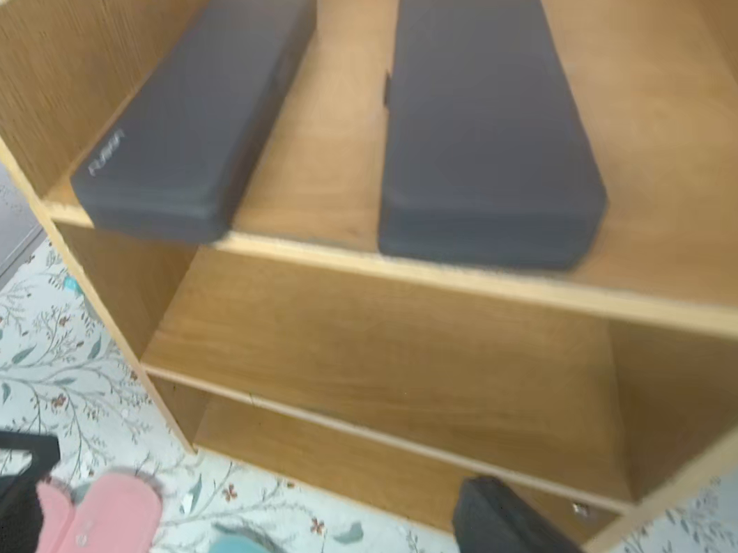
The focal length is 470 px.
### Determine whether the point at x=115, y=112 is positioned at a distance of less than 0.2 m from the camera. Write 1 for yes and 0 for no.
0

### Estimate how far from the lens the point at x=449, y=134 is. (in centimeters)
18.5 cm

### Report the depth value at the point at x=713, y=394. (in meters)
0.239 m

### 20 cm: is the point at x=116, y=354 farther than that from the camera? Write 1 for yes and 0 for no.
1

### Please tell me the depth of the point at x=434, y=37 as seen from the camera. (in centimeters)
22.9 cm

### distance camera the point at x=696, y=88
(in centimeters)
24.4 cm

